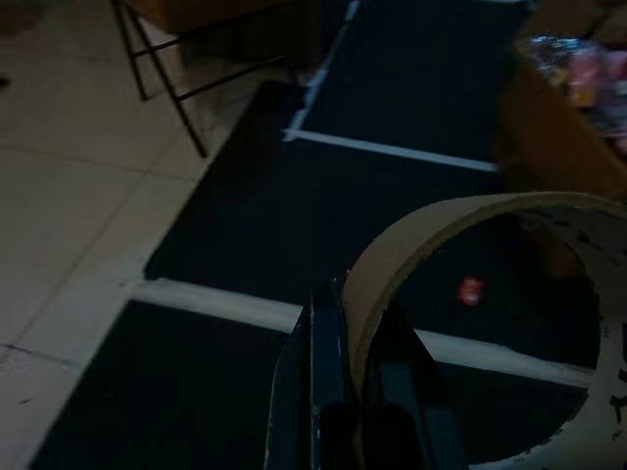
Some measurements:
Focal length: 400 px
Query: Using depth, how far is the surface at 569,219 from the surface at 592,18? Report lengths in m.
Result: 1.486m
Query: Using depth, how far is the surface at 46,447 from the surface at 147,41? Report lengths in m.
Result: 0.983m
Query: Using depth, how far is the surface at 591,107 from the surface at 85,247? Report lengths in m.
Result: 1.212m
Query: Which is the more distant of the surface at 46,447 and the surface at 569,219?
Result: The surface at 46,447
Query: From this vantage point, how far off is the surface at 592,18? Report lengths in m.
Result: 1.194m
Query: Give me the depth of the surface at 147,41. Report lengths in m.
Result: 1.094m
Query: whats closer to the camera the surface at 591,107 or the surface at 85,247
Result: The surface at 591,107
